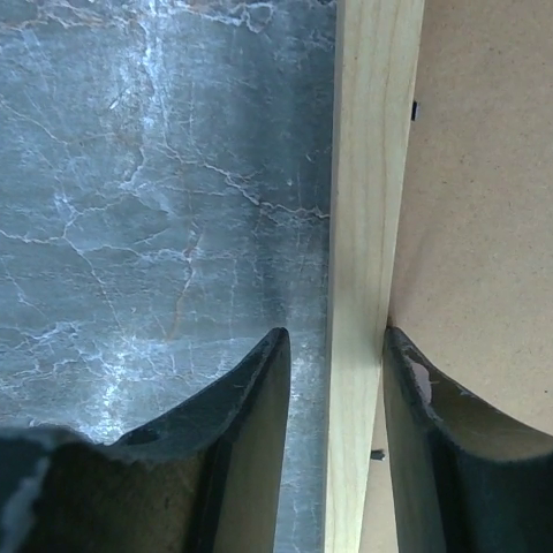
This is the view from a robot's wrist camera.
the wood strip located at [378, 23] left/right from fingers (centimetres): right 1
depth at the wood strip located at [378, 23] (centimetres): 10
